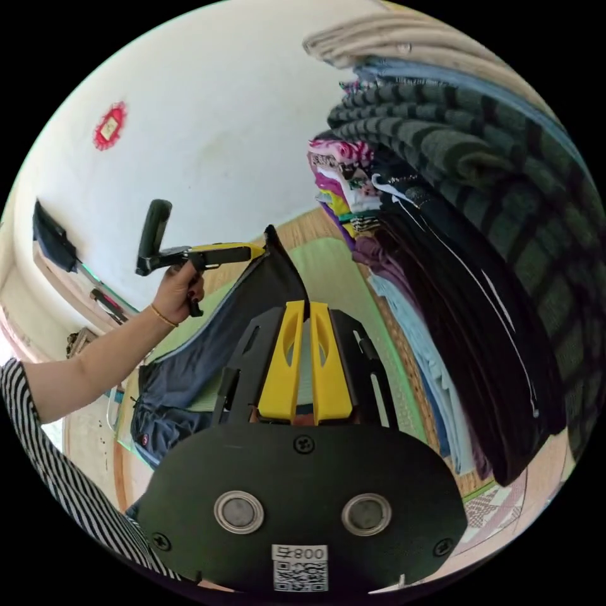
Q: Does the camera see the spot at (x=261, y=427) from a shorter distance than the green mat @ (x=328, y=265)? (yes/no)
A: Yes.
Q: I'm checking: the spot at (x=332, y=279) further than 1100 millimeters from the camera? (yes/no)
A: No.
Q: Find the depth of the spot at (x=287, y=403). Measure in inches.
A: 2.4 inches.
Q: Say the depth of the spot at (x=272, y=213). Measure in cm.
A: 74.9 centimeters.
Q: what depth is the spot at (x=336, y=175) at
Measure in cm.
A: 34.7 centimeters.
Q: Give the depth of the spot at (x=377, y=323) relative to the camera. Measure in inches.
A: 13.2 inches.
